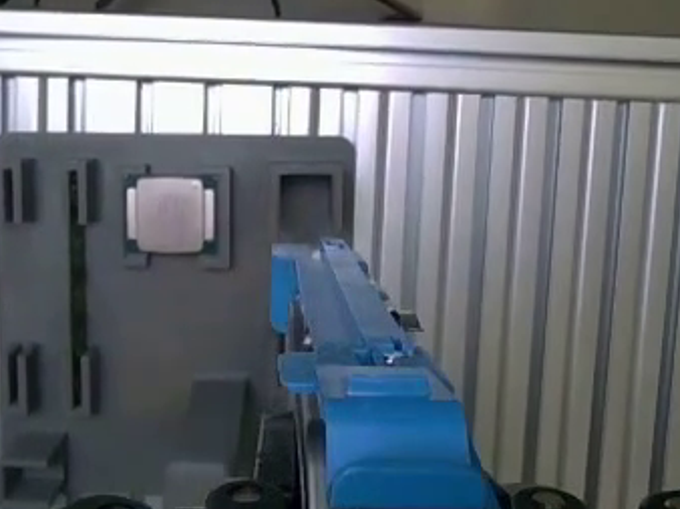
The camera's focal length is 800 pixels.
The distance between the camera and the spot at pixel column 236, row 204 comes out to 17.8 inches.
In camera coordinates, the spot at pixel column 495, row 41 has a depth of 18.4 inches.
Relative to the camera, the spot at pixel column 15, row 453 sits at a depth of 17.4 inches.
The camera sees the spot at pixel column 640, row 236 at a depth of 19.3 inches.
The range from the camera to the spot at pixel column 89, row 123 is 17.7 inches.
